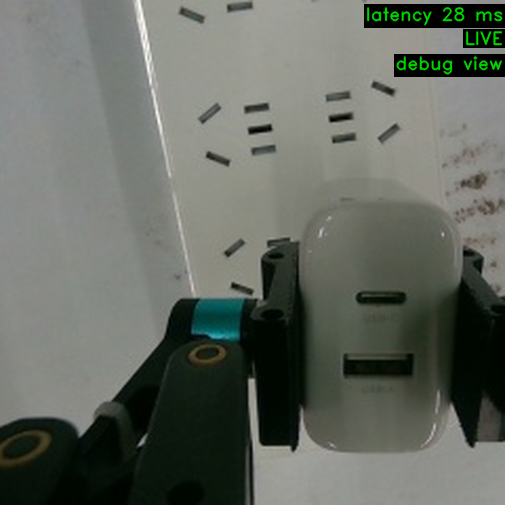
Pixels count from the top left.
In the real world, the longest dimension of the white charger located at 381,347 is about 0.052m.
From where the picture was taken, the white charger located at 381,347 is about 0.090m away.
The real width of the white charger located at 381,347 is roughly 0.029m.
